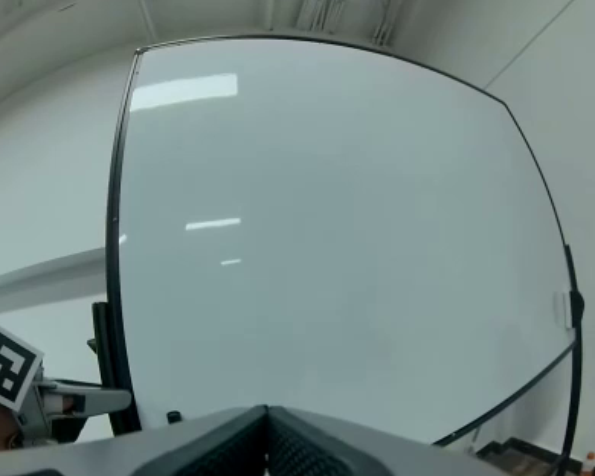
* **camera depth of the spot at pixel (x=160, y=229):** 27.3 cm
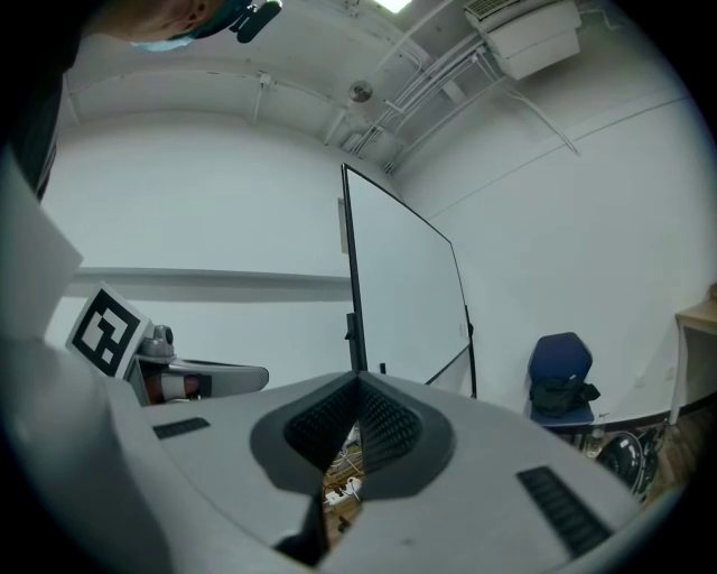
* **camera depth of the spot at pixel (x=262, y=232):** 96.2 cm
